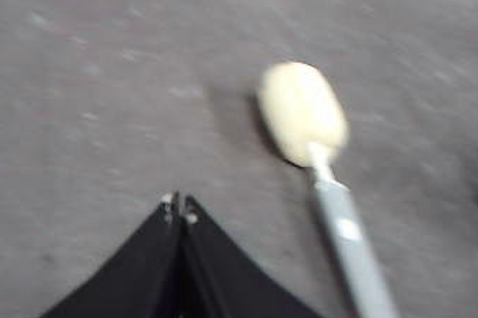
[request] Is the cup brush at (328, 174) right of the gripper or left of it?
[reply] right
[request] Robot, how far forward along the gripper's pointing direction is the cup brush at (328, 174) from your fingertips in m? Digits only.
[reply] 0.287
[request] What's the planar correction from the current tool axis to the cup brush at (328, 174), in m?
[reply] right 0.101 and down 0.138
